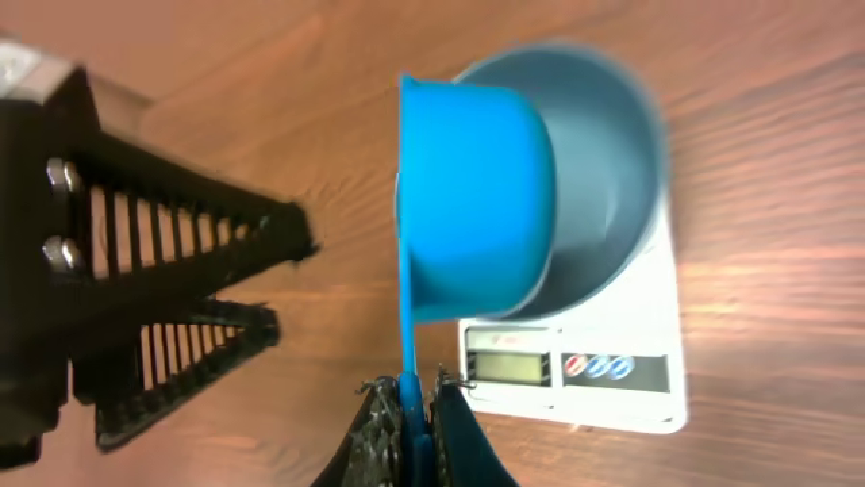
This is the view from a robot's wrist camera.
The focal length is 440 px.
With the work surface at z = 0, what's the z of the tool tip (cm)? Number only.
24.7
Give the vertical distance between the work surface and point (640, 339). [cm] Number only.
1.9
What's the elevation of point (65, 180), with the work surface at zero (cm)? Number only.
29.6
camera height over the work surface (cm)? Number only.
33.2
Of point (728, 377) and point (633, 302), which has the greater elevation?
point (633, 302)
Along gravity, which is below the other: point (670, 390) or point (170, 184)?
point (670, 390)
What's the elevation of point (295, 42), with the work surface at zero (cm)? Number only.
0.0
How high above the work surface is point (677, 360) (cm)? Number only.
1.8
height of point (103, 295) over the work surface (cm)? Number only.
29.0
